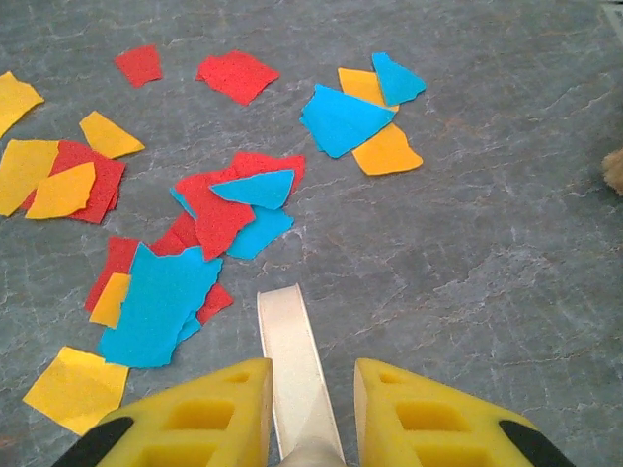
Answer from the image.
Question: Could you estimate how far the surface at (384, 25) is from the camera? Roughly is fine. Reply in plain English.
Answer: Looks like 41 cm.

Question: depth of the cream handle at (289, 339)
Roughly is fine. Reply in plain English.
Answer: 17 cm, roughly.

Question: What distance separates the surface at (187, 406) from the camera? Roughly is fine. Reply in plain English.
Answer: About 7 cm from the camera.

